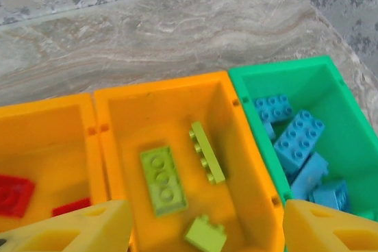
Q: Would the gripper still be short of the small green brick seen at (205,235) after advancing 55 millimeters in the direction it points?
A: Yes
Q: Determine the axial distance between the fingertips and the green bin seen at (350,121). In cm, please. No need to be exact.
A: 17
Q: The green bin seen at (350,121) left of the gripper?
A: No
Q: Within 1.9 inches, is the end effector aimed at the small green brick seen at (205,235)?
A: No
